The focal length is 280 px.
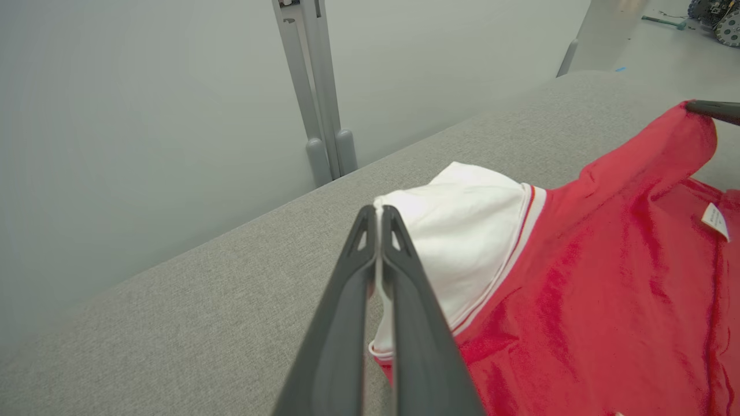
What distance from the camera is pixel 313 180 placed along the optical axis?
68.9cm

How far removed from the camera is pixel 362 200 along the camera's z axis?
0.321 metres

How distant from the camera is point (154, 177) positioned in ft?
1.576

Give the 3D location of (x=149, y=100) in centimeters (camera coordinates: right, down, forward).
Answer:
(-32.6, -14.6, 40.9)

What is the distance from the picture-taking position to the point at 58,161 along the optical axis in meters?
0.387

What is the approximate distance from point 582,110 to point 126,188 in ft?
2.461

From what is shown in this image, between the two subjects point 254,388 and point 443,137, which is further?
point 443,137

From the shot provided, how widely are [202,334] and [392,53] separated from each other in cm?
57.4

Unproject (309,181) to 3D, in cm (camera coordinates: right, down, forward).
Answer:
(-14.6, -4.1, 68.4)

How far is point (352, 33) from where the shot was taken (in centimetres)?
51.0

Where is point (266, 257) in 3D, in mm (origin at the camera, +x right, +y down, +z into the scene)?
(-101, 58, 277)

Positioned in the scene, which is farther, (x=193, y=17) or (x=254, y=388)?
(x=193, y=17)

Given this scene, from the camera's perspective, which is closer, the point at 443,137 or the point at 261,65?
the point at 443,137

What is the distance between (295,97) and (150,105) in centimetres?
22.9

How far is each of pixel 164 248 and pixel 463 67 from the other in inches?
32.04

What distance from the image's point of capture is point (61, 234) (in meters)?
0.446

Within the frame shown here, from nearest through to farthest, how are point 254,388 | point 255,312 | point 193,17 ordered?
point 254,388 → point 255,312 → point 193,17

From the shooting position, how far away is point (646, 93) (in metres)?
0.470

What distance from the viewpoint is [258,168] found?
1.917 feet

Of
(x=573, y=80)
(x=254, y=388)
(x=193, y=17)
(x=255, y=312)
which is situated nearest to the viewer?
(x=254, y=388)

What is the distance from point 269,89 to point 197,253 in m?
0.322

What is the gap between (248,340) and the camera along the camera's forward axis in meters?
0.220

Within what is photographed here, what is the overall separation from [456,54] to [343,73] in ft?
1.023
